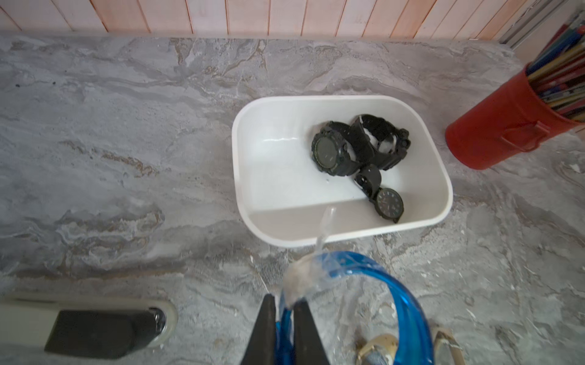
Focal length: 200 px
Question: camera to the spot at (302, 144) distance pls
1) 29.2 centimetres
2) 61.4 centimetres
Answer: 1

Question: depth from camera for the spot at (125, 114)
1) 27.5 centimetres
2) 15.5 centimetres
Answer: 1

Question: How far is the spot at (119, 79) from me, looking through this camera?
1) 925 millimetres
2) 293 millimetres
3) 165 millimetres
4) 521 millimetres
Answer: 2

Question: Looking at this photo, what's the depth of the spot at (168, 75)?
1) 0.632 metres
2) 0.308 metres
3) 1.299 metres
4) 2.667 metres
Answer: 2

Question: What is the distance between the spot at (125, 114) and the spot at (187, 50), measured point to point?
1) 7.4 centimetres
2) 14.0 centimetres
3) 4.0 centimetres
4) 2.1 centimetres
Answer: 2

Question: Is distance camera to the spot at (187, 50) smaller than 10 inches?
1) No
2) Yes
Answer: 1

